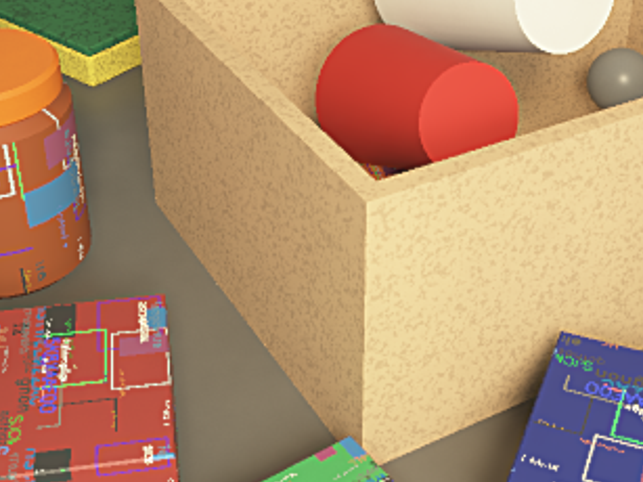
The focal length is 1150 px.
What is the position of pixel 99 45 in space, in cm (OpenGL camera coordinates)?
(-12.5, 11.1, -65.2)

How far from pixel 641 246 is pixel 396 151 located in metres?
0.105

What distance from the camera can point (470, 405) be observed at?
1.441ft

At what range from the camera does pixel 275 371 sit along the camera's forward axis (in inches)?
18.55

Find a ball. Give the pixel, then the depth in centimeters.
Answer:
[618, 78], 60.6 centimeters

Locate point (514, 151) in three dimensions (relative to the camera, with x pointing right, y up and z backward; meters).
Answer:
(0.064, 0.029, -0.379)

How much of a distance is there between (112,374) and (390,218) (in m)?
0.120

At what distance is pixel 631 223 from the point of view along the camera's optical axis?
43.0 centimetres

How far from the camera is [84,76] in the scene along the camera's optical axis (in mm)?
661

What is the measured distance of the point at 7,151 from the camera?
0.463 m

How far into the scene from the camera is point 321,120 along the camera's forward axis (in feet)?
1.690

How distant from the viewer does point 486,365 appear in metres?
0.431

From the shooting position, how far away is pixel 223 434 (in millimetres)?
444
